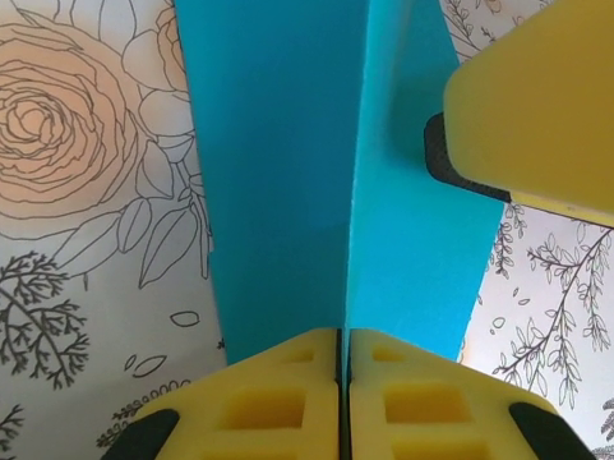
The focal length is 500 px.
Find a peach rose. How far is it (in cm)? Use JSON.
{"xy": [36, 137], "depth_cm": 9.1}
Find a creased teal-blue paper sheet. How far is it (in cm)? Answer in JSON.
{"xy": [322, 59], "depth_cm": 12.6}
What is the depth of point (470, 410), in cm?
6.2
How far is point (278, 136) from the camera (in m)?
0.116
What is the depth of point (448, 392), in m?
0.069
